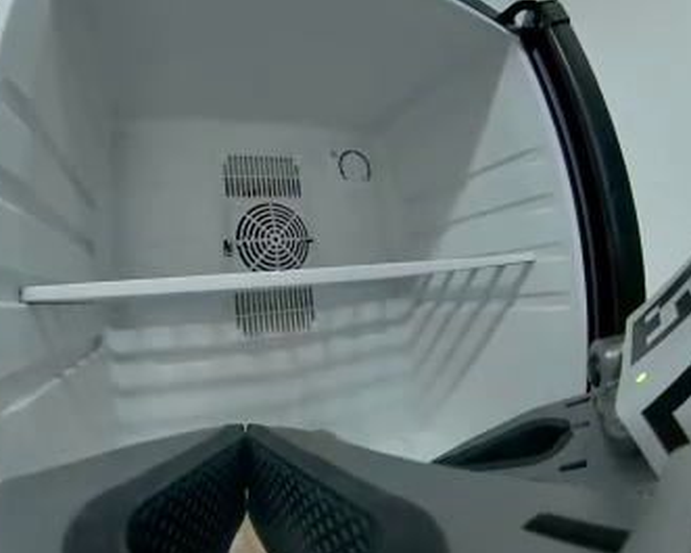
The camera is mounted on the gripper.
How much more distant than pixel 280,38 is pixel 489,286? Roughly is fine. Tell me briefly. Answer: Pixel 489,286 is farther by 11 centimetres.
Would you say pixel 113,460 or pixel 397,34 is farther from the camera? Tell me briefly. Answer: Looks like pixel 397,34.
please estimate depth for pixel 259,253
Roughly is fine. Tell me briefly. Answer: About 31 centimetres from the camera.
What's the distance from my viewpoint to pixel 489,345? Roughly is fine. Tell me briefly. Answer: Maybe 32 centimetres.
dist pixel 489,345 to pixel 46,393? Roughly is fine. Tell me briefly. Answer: approx 36 centimetres
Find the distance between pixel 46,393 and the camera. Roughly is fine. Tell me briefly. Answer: Depth: 10 centimetres.
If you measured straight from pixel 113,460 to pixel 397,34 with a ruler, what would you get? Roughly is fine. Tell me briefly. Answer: About 32 centimetres.
